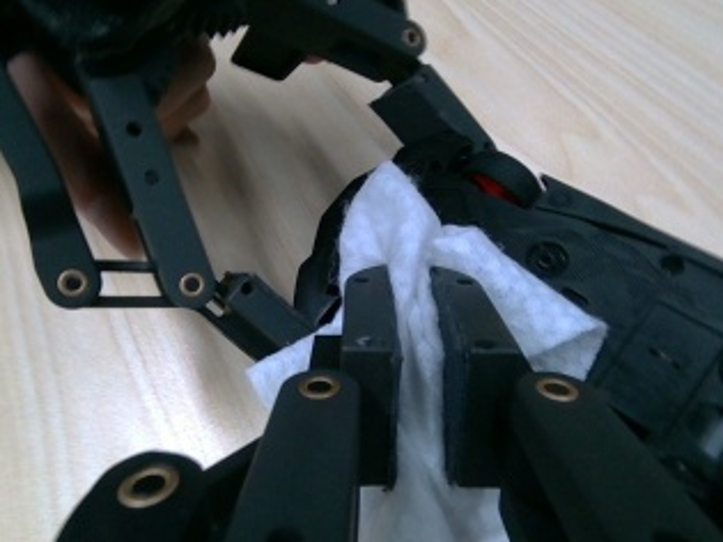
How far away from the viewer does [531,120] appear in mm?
189

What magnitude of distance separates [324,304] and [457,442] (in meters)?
0.057

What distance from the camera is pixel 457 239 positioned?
0.092m

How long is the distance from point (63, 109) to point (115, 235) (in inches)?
1.11

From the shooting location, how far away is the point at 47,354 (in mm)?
149

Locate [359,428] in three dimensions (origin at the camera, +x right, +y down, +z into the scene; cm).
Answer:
(0.0, 1.9, 6.0)

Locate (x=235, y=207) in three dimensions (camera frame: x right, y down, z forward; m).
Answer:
(-0.044, -0.022, 0.175)

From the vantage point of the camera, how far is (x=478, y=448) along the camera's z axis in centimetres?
7.2

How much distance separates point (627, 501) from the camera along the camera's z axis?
4.8 cm

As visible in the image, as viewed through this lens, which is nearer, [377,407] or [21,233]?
[377,407]

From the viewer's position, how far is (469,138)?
5.37 inches

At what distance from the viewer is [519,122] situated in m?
0.189

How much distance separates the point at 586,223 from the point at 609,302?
0.020 m

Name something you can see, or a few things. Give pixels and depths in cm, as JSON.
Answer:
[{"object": "white wipe", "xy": [389, 226], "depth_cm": 9.3}]

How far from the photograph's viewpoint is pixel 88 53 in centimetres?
9.5

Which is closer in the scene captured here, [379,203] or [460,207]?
[379,203]

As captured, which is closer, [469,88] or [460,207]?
[460,207]

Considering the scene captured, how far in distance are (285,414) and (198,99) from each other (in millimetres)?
130
